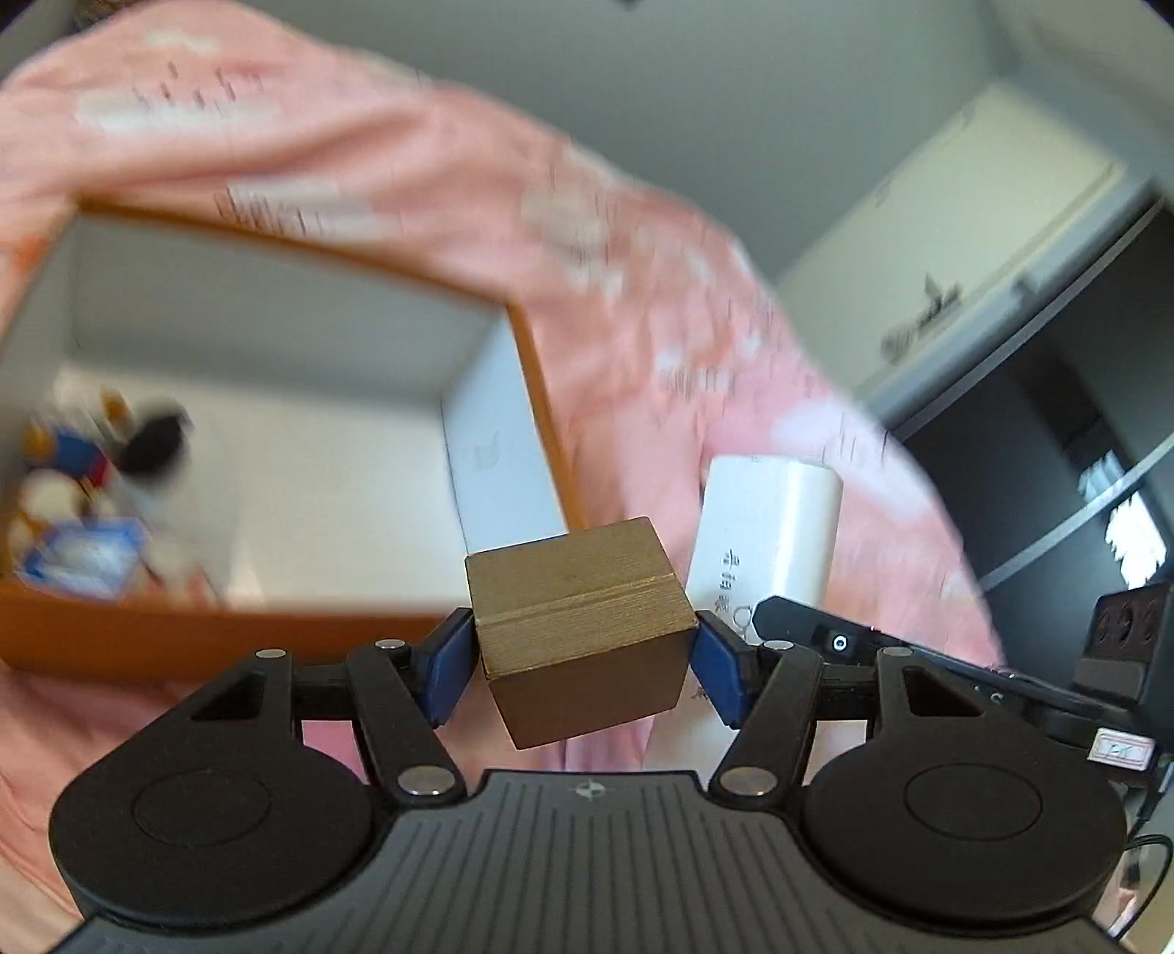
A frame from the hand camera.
narrower than 4 cm, the box at (x=585, y=621)? Reply YES or NO.
NO
At what distance from the camera does the pink cloth appear? (Unit: cm)
32 cm
please estimate depth for the box at (x=585, y=621)
(Unit: cm)
13 cm
